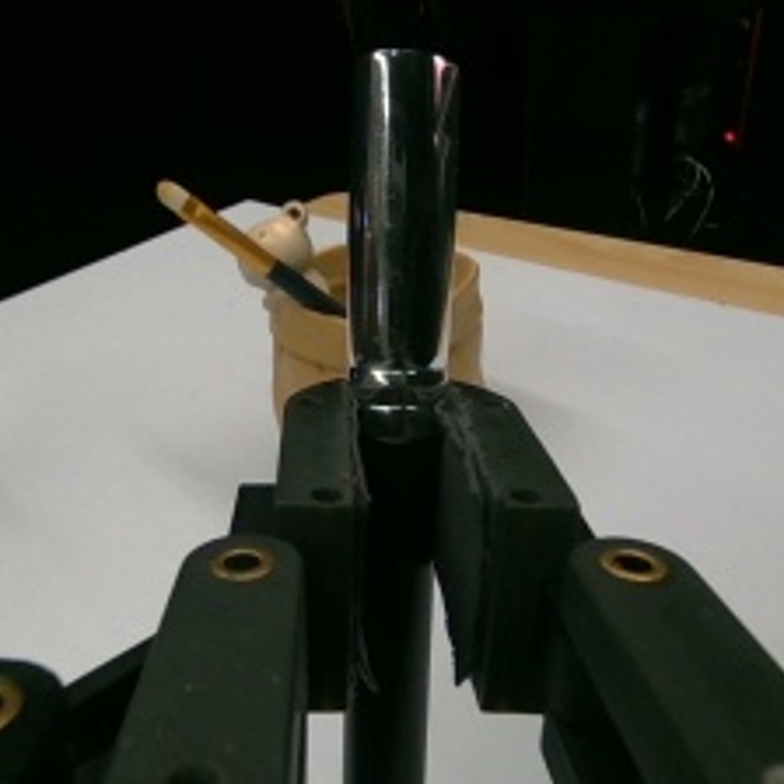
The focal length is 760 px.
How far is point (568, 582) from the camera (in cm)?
6.9
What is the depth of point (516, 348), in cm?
36.9
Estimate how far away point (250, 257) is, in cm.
24.6
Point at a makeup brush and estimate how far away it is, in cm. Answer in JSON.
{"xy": [316, 295], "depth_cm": 25.8}
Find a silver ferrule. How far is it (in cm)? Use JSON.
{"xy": [404, 162], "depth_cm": 8.0}
